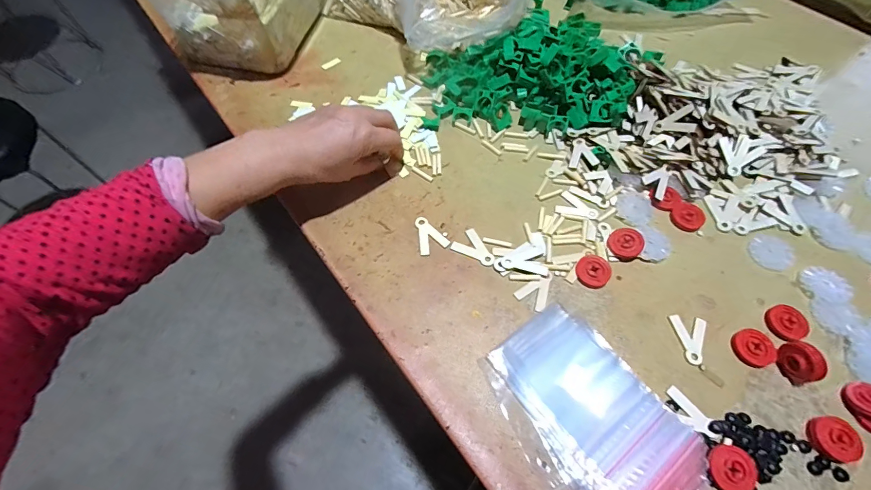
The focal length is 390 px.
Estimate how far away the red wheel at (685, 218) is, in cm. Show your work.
Edges: (669, 216), (706, 216)
Physical size ≈ 3.9 cm
Apparent size = 706 - 669 = 37 px
Depth = focal length · physical size / apparent size = 390 · 3.9 / 37 = 41.1 cm
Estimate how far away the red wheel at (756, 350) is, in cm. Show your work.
Edges: (731, 348), (776, 348)
Physical size ≈ 4.0 cm
Apparent size = 776 - 731 = 45 px
Depth = focal length · physical size / apparent size = 390 · 4.0 / 45 = 34.7 cm
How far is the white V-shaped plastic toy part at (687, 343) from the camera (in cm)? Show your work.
Edges: (696, 317), (696, 366)
Physical size ≈ 4.4 cm
Apparent size = 366 - 317 = 49 px
Depth = focal length · physical size / apparent size = 390 · 4.4 / 49 = 35.0 cm
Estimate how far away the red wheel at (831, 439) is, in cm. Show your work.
Edges: (807, 422), (863, 454)
Physical size ≈ 5.1 cm
Apparent size = √((863 - 807)² + (454 - 422)²) = 64 px
Depth = focal length · physical size / apparent size = 390 · 5.1 / 64 = 31.1 cm
